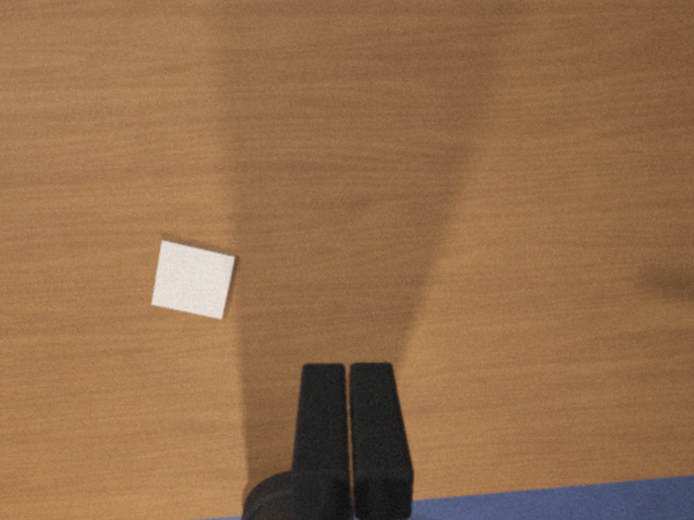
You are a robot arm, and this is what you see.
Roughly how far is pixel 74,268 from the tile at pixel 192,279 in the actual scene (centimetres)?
7.6 cm
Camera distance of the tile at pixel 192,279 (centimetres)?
30.6 cm
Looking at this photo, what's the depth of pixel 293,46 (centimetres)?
26.1 cm
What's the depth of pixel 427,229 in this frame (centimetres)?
30.6 cm
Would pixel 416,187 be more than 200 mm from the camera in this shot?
yes
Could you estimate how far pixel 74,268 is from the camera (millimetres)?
302 mm
